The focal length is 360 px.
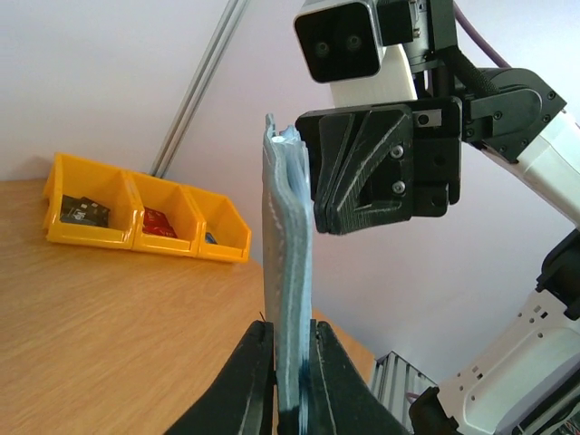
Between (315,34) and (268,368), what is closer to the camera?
(268,368)

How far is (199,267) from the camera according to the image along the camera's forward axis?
2.238 feet

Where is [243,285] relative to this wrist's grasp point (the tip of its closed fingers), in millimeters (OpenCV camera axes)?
(-88, 108, 614)

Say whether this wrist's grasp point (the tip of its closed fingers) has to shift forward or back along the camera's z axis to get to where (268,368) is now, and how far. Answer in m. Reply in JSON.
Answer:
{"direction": "back", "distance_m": 0.021}

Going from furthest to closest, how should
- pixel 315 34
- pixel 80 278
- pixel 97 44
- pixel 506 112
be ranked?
pixel 97 44 → pixel 80 278 → pixel 506 112 → pixel 315 34

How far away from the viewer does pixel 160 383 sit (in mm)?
437

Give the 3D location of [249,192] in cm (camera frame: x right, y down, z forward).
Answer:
(-9.0, -5.4, 85.7)

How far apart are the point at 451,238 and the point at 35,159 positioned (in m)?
0.799

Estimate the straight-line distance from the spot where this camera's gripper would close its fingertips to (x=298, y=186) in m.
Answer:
0.042

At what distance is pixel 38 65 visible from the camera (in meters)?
0.531

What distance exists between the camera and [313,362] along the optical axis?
73 millimetres

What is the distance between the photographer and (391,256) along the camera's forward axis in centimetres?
76.5

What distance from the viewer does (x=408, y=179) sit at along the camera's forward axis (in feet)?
0.660

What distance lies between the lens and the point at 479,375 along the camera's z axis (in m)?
0.430

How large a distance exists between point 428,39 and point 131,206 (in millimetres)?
508

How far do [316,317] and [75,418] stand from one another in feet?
1.644

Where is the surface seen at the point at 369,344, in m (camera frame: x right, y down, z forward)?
(0.189, 0.299, 0.815)

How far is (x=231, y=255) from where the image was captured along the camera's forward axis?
71.9 cm

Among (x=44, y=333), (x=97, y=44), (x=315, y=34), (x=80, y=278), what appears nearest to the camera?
(x=315, y=34)

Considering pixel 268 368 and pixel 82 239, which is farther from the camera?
pixel 82 239

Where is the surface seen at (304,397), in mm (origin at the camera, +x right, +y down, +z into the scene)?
(4, 40, 77)

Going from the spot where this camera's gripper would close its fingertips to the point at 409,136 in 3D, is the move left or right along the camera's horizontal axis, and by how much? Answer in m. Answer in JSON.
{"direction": "right", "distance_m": 0.066}

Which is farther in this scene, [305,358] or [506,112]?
[506,112]

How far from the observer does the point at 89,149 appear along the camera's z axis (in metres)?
0.706

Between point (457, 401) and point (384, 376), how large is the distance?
0.967 ft

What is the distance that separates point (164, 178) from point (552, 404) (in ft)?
3.274

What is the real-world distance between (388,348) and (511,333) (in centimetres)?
41.9
